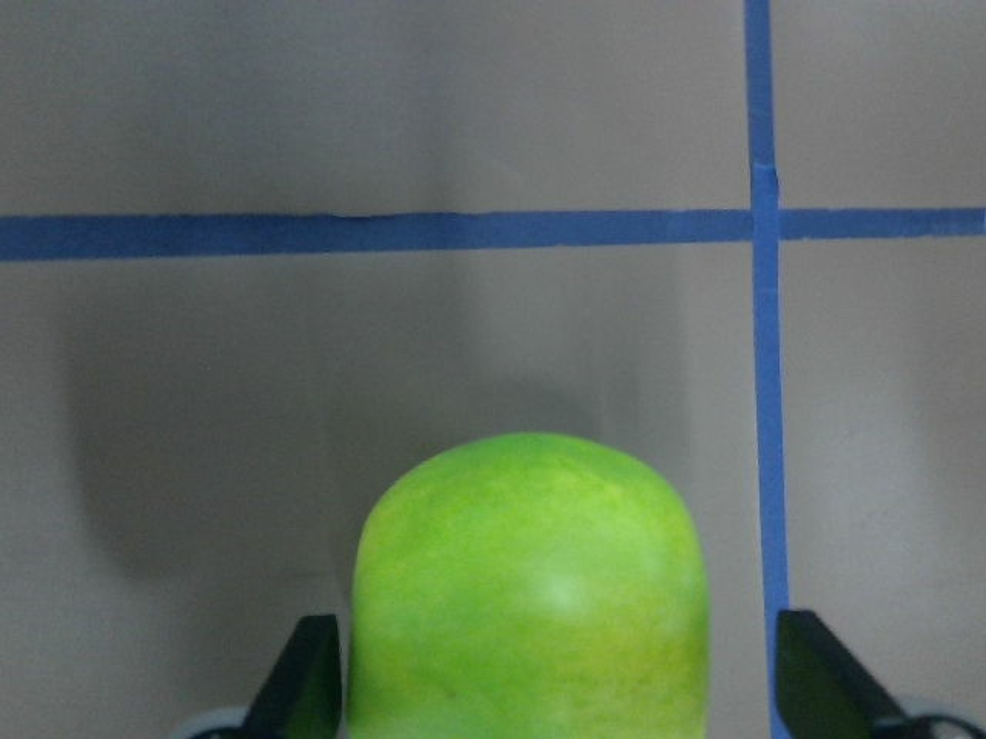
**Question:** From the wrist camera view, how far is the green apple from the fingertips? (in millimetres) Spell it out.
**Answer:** twenty-seven millimetres

